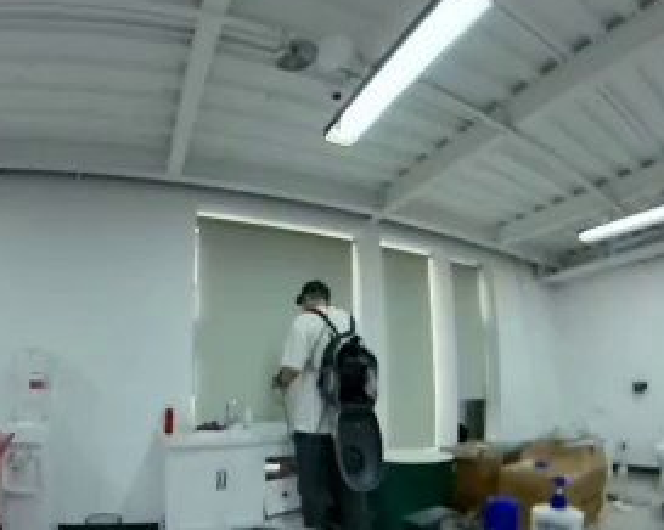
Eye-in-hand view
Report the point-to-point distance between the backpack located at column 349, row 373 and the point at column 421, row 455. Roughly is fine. Roughly 1.3m
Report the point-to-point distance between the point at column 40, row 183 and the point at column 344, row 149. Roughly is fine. Roughly 2.1m
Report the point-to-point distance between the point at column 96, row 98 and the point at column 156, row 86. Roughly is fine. Roughly 0.4m
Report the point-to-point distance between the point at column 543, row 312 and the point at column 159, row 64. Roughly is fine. Roughly 4.7m
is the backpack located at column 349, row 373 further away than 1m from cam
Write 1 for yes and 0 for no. 1
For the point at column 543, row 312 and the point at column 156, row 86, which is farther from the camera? The point at column 543, row 312
